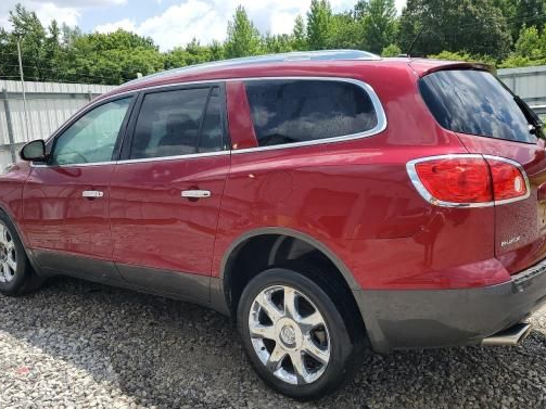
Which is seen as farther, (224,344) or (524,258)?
(224,344)

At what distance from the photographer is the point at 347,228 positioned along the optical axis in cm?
278

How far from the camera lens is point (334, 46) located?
63.4m

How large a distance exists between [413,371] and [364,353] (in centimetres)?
63

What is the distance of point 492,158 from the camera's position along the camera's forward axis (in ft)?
8.78

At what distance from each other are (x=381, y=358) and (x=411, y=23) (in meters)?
59.9

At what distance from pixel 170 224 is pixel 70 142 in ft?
4.71

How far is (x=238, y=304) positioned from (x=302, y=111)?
3.96 ft

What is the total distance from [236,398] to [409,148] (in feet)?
5.65

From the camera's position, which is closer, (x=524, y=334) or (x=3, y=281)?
(x=524, y=334)

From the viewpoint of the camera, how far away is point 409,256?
266cm

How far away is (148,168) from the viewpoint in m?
3.76

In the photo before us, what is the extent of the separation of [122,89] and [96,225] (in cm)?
101

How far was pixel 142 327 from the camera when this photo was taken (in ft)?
14.0

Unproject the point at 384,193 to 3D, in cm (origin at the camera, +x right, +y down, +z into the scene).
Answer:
(52, -5, 268)

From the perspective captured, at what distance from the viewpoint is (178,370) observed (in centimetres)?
362

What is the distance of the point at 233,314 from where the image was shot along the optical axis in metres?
3.53

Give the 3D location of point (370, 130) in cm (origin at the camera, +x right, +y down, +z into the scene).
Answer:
(48, -36, 285)

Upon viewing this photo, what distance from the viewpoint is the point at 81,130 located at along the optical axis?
4457 millimetres

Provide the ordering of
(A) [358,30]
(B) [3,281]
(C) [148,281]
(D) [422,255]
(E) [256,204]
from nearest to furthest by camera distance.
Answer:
(D) [422,255] < (E) [256,204] < (C) [148,281] < (B) [3,281] < (A) [358,30]

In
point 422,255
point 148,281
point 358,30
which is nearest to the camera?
point 422,255

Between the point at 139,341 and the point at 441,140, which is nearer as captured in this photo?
the point at 441,140

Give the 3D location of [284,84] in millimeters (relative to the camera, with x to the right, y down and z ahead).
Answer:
(67, -673, 3230)
